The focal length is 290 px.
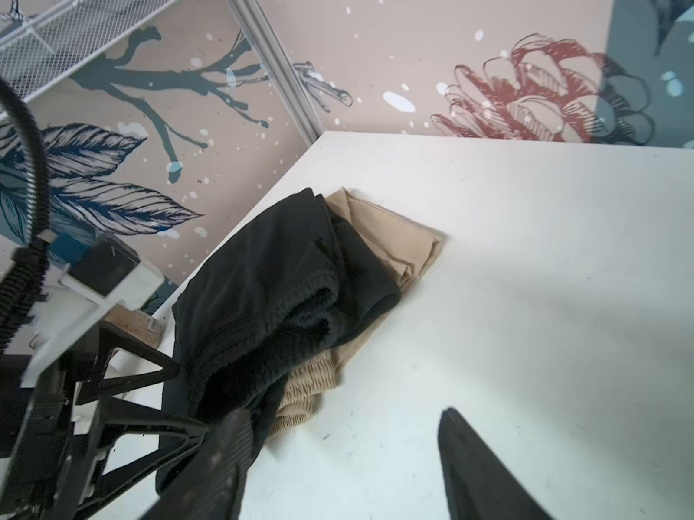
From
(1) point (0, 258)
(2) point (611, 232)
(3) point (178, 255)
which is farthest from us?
(3) point (178, 255)

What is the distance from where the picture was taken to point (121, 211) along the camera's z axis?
0.534m

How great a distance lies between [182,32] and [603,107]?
65.0 centimetres

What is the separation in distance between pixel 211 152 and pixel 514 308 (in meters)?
0.604

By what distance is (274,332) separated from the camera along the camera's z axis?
11.37 inches

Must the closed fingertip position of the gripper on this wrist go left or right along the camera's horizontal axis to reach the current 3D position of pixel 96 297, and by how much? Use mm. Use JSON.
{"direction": "left", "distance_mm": 162}

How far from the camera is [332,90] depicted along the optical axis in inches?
23.46

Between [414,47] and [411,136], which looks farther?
[411,136]

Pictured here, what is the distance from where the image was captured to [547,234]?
30.0 cm

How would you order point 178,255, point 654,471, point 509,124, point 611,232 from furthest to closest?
point 178,255, point 509,124, point 611,232, point 654,471

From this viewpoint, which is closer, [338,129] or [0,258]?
[0,258]

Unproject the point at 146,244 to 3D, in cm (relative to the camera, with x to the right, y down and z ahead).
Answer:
(-39.7, -3.0, 57.6)

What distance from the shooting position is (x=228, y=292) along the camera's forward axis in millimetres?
338

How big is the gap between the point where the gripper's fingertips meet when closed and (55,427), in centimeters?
18.8

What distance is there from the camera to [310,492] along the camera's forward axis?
0.858 ft

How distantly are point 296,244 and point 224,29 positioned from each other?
0.475 m

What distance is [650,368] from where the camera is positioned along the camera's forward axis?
0.688ft

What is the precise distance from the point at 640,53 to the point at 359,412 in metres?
0.421

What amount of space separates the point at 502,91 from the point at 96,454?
514mm

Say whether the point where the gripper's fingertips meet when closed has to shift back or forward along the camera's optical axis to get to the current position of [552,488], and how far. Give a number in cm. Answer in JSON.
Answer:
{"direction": "forward", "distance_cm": 10.2}

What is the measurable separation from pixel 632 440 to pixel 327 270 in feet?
0.829

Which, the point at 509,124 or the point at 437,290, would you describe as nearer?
the point at 437,290

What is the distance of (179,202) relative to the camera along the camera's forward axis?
1.943 ft

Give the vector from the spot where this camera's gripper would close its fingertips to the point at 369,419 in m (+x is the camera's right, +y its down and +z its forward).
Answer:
(0.023, 0.090, 0.179)

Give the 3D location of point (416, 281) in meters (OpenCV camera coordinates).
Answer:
(0.080, 0.023, 0.339)

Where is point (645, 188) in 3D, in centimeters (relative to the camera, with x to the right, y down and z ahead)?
(29.0, -6.6, 28.3)

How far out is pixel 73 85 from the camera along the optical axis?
0.447 m
